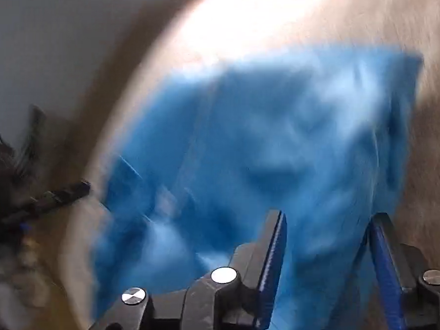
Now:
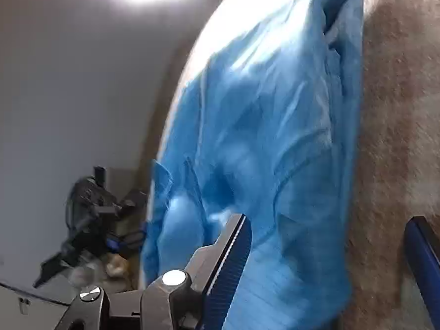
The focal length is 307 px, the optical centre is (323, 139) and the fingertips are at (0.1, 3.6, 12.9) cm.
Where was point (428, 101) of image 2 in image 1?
out of view
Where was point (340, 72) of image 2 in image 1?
[388, 157]
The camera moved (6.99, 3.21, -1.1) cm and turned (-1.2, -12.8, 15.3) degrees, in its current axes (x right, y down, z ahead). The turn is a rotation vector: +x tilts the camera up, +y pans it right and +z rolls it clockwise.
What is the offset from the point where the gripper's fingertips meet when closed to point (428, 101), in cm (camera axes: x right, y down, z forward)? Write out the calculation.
In image 1: out of view, so can't triangulate
Depth ≈ 14.9 cm
Right of the camera ≈ 5.4 cm
Down from the camera ≈ -2.0 cm
Offset = (right, down, depth) - fingertips = (5.4, -2.0, 14.9) - (0.1, 3.6, 12.9) = (5.3, -5.6, 2.0) cm
Between the fingers? no
